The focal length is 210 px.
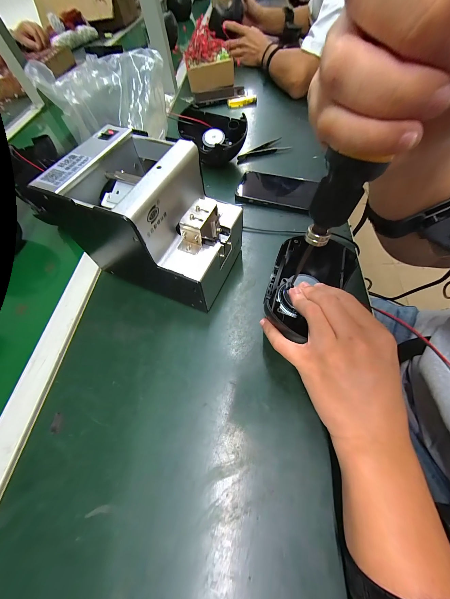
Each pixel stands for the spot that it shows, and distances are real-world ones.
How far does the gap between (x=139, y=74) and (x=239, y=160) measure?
0.235m

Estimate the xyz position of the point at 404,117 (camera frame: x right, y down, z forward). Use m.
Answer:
(0.075, -0.076, 0.089)

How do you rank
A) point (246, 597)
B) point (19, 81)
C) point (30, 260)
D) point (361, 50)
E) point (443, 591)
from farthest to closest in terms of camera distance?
point (19, 81) > point (30, 260) > point (246, 597) > point (443, 591) > point (361, 50)

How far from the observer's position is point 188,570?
0.590 feet

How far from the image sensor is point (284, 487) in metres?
0.202

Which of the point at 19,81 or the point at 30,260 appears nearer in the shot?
the point at 30,260

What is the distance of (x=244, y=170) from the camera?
17.62 inches

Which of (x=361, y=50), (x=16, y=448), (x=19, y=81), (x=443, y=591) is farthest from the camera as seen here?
(x=19, y=81)

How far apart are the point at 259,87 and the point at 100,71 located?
1.743ft

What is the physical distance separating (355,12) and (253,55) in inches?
36.37

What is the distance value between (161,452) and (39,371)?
0.187 meters

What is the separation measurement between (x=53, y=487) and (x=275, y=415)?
23.5 cm

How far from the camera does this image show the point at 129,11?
1.203 meters

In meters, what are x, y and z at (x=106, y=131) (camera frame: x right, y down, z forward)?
(-0.135, -0.191, 0.243)

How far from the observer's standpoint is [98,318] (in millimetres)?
304

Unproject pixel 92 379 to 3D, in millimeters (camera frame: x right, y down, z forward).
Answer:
(-162, 99, 262)

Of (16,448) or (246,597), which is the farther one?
(16,448)

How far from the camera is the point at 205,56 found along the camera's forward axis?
0.617 meters

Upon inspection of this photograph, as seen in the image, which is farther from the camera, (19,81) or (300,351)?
(19,81)

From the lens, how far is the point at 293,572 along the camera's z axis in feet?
0.581

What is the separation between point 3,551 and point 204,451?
194mm

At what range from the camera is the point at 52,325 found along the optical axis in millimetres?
296

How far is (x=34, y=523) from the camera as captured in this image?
20.2 cm
